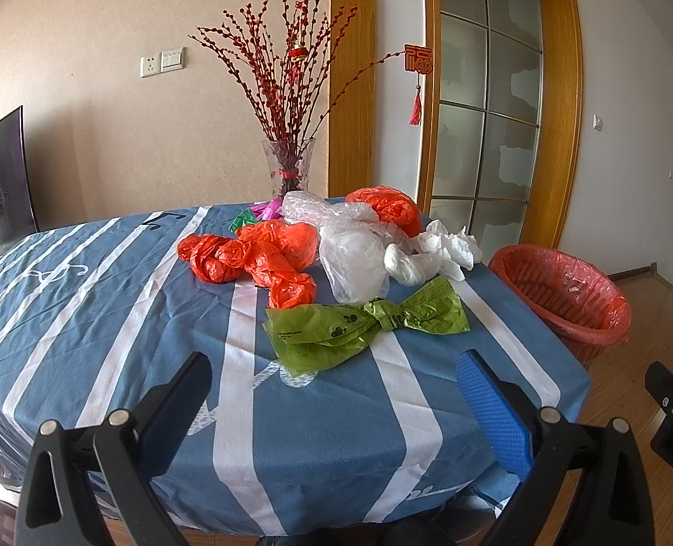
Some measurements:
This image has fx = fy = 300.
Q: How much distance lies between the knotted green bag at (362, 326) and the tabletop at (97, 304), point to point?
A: Around 331 millimetres.
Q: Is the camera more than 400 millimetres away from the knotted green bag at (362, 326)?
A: No
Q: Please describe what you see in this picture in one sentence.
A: Crumpled plastic bags in red, white, green and other colours lie on a table with a blue and white striped cloth, with a vase of red-berried branches behind them, a bin on the floor to the right, and two gripper jaws in the foreground.
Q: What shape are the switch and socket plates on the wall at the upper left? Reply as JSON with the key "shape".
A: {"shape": "rectangular"}
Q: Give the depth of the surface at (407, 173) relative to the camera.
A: It's about 1073 millimetres away.
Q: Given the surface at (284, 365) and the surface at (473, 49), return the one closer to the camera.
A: The surface at (284, 365).
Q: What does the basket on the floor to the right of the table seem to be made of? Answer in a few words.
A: Red plastic
